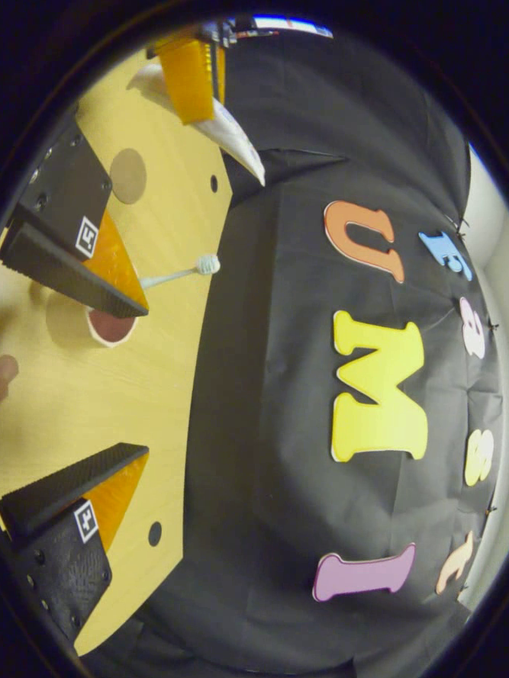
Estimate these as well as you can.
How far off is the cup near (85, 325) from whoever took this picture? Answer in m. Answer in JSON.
{"answer_m": 0.147}
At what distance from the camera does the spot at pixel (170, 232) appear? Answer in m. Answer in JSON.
{"answer_m": 0.404}
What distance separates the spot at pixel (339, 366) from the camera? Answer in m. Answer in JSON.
{"answer_m": 0.532}
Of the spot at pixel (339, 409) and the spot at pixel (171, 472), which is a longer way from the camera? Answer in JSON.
{"answer": "spot at pixel (339, 409)"}
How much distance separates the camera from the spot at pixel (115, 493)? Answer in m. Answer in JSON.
{"answer_m": 0.081}
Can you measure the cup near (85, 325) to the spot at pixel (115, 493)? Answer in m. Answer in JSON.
{"answer_m": 0.131}
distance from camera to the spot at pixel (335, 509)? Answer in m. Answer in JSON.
{"answer_m": 0.396}
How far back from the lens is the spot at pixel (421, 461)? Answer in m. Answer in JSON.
{"answer_m": 0.417}
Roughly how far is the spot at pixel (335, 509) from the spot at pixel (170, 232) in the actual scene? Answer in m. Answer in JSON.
{"answer_m": 0.673}
